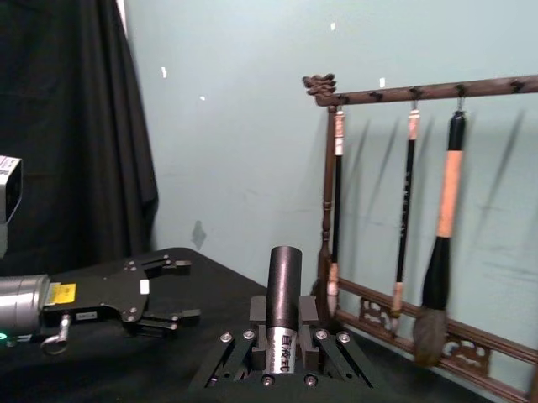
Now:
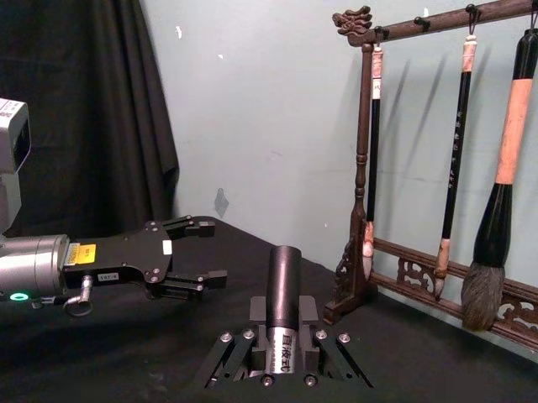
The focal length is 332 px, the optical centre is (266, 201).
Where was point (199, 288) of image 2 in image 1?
[173, 327]
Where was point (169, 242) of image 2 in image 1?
[146, 281]
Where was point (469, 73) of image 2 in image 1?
[413, 141]
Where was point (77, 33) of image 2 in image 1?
[65, 68]
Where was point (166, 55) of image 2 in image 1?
[150, 92]
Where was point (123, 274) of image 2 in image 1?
[100, 313]
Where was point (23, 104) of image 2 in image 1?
[18, 161]
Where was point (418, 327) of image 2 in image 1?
[378, 362]
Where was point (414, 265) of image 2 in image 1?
[373, 304]
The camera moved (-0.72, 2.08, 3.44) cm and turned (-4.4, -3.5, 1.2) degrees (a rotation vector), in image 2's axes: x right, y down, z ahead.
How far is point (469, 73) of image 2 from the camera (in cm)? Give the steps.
Same point in image 1: (413, 141)
Lens distortion: small
Without the rotation = (413, 141) rotated by (4.4, 3.5, -1.2) degrees = (439, 109)
Parallax in y = 109 - 73 = 36 px
Pixels from centre = 109 - 201 = -92 px
Depth = (focal length * move down - pixels from centre * move ahead) / parallax = (332 * 2.08 - (-92) * 3.44) / 36 = (690.56 - (-316.48)) / 36 = 1007.04 / 36 = 28.0 cm
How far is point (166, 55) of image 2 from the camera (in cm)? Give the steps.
Same point in image 1: (150, 92)
Lens distortion: small
Without the rotation = (150, 92) rotated by (4.4, 3.5, -1.2) degrees = (167, 68)
Parallax in y = 68 - 55 = 13 px
Pixels from centre = 68 - 201 = -133 px
Depth = (focal length * move down - pixels from centre * move ahead) / parallax = (332 * 2.08 - (-133) * 3.44) / 13 = (690.56 - (-457.52)) / 13 = 1148.08 / 13 = 88.3 cm
